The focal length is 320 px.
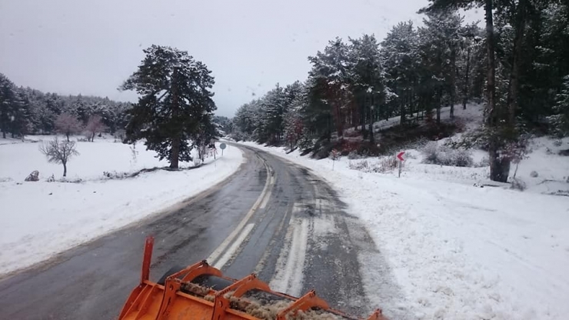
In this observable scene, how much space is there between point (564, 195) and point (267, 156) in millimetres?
30601

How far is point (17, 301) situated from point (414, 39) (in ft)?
144

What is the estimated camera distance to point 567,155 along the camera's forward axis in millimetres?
21109

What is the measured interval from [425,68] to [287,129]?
2418 centimetres

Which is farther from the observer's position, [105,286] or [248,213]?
[248,213]

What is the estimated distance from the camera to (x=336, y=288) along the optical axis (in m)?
4.18

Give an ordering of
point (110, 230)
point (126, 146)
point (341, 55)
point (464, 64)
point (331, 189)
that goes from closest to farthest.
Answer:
point (110, 230)
point (331, 189)
point (341, 55)
point (464, 64)
point (126, 146)

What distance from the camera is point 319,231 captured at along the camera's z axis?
6992mm

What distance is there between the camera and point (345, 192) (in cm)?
1274

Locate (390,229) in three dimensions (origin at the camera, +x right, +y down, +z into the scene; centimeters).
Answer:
(236, 154, 704)

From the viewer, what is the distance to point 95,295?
3816 mm

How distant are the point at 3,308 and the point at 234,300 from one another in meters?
3.05

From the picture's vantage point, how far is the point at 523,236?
257 inches

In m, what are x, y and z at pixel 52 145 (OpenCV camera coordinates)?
(-21.03, -1.36, 28.77)

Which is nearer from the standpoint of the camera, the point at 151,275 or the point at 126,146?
the point at 151,275

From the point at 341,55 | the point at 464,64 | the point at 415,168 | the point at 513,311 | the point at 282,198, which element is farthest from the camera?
the point at 464,64

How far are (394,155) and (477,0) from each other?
16.3 meters

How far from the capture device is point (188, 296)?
2381 mm

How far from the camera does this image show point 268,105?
6600 cm

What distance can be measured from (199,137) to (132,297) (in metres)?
24.8

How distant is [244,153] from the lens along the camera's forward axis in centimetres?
4312

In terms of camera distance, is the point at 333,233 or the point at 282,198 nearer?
the point at 333,233

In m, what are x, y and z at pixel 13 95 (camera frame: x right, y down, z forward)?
(-57.96, -13.73, 67.81)
